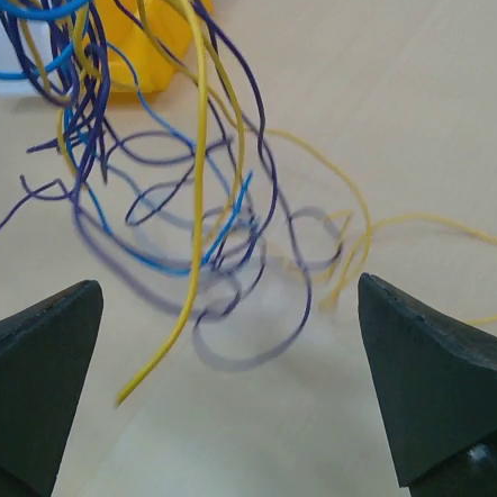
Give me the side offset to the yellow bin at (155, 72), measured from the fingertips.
Left 0.077 meters.
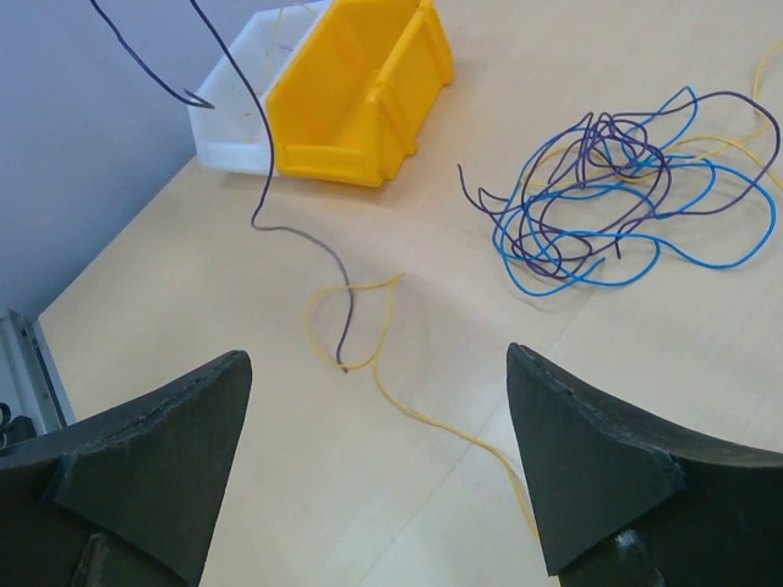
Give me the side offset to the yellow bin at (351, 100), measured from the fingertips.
Left 0.036 meters.
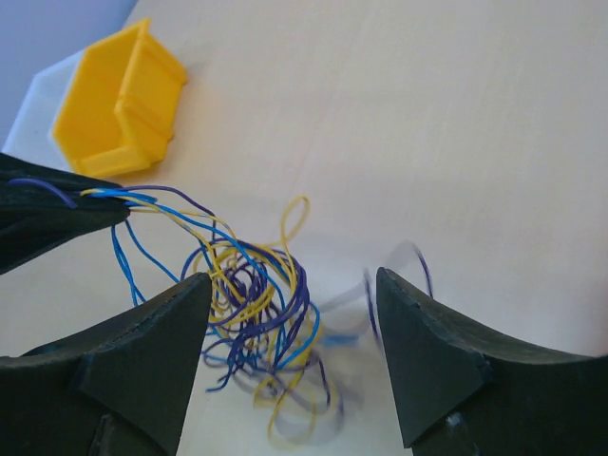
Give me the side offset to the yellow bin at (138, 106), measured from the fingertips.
Left 0.176 meters.
